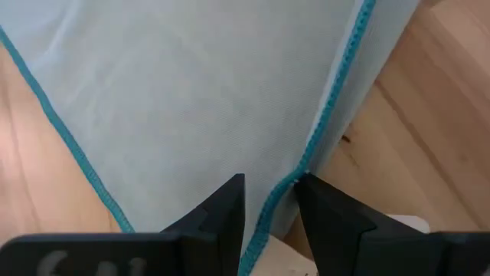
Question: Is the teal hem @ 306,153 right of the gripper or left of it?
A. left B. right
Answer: B. right

